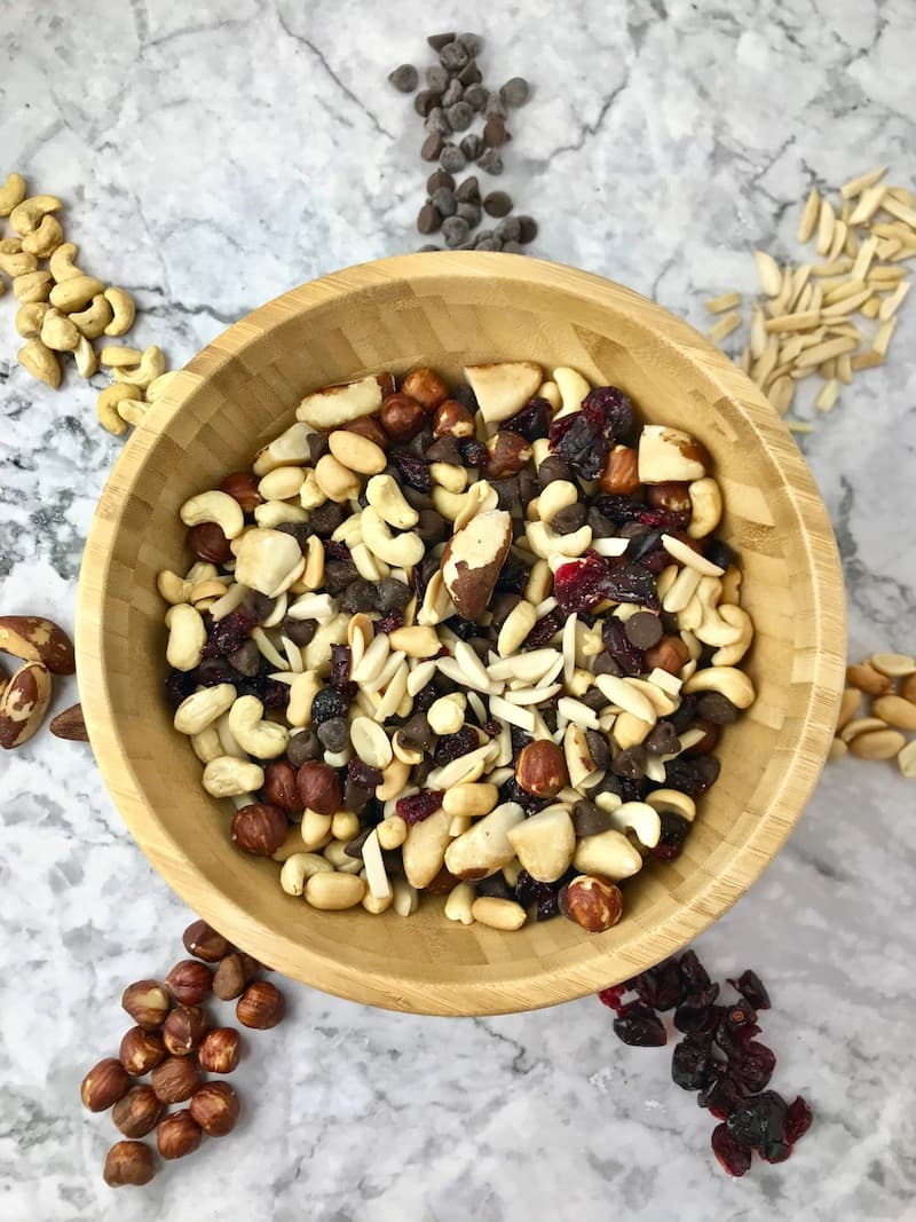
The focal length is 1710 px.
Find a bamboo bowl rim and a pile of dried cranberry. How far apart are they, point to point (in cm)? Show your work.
Bamboo bowl rim: pixel (650, 936), depth ≈ 48.4 cm
Pile of dried cranberry: pixel (713, 1056), depth ≈ 57.3 cm
Difference across the image ≈ 6.5 cm
Depth difference = 57.3 − 48.4 = 8.9 cm
Total distance = √(difference across the image² + depth difference²) = √(6.5² + 8.9²) = 11.0 cm
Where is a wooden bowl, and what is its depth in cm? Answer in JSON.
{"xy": [456, 338], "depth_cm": 53.6}
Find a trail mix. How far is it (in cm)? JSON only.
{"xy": [462, 645], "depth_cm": 52.0}
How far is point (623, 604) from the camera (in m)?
0.517
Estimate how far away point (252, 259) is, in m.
0.601
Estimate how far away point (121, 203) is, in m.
0.608
